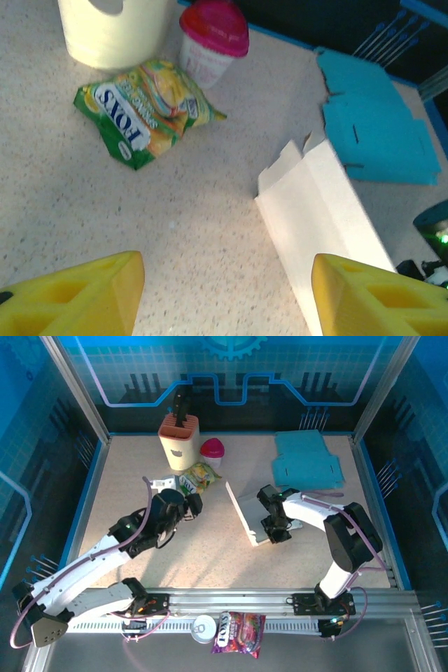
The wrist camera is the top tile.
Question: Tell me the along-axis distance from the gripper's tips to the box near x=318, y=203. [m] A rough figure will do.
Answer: 0.15

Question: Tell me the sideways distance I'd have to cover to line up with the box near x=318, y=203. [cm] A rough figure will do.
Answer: 9 to the right

